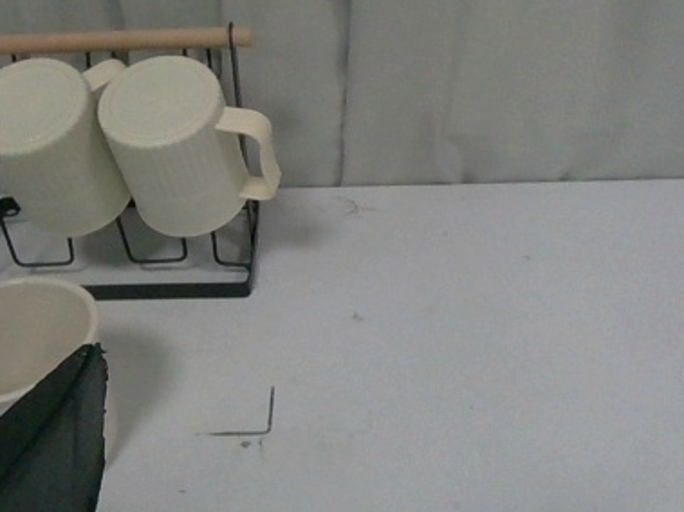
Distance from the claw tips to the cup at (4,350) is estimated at 37.7 centimetres.
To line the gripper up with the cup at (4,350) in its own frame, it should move 18.8 centimetres left and 22.3 centimetres down.
